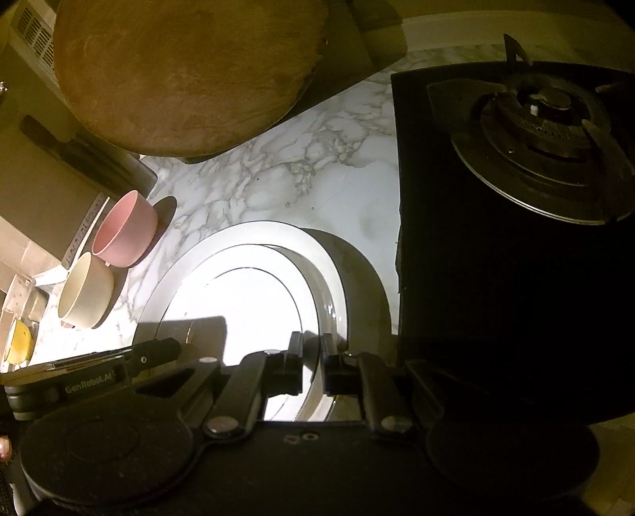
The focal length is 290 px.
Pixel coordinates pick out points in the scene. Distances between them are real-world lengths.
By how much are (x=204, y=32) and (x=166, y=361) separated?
35.3 centimetres

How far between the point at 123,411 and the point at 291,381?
0.059 m

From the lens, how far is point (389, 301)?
7.53 inches

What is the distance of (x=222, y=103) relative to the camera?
0.341m

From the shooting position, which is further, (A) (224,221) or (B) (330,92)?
(B) (330,92)

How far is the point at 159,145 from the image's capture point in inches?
14.85

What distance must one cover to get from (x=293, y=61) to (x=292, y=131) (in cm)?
9.6

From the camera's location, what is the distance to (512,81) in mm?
174

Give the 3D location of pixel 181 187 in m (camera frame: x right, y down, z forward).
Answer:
(-0.208, -0.132, 0.427)

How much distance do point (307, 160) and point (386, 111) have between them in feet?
0.364

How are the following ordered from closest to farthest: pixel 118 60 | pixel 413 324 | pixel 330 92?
pixel 413 324 → pixel 118 60 → pixel 330 92

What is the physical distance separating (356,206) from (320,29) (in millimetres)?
236

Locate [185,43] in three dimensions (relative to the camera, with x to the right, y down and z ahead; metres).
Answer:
(-0.152, -0.273, 0.255)

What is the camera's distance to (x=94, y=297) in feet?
1.070

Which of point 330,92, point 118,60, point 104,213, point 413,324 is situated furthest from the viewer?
point 104,213

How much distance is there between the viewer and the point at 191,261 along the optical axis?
0.248 m

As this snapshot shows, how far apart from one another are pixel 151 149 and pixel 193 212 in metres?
0.142

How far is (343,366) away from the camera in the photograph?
10.1 cm

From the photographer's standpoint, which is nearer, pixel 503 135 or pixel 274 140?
pixel 503 135

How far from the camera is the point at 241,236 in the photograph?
0.220 m

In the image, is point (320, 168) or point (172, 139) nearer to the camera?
point (320, 168)

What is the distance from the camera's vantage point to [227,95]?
13.03 inches

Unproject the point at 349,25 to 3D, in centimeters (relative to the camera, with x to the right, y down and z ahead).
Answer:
(5.0, -32.8, 29.4)
